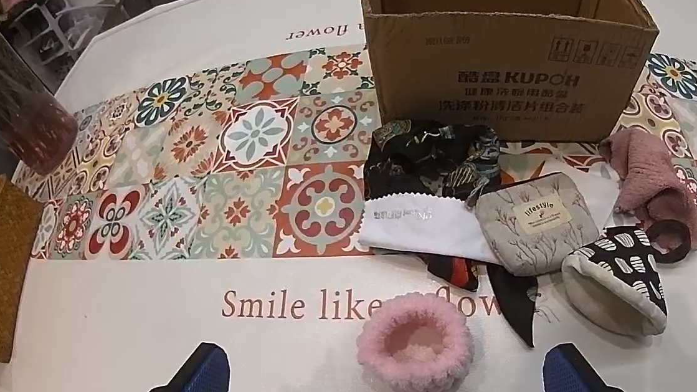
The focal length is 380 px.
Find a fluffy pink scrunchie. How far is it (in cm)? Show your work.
Location: (413, 369)
Edges: (386, 383), (453, 305)
Span in the image = √((453 − 386)² + (383 − 305)²) = 103 px
Physical span ≈ 6.9 cm
Depth = focal length × physical span ÷ span in the image = 380 × 6.9 ÷ 103 = 25.5 cm
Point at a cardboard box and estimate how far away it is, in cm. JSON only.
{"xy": [527, 40], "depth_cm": 24.2}
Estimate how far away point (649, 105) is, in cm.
36.8
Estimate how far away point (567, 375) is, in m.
0.092
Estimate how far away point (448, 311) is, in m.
0.252
